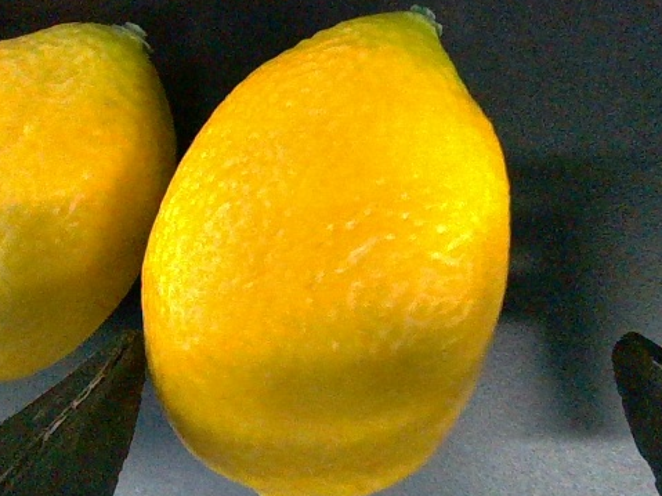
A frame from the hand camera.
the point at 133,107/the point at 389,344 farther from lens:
The point at 133,107
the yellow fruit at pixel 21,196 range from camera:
0.092m
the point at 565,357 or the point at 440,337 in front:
The point at 440,337
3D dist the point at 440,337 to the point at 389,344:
0.007m
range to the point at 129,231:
0.106m
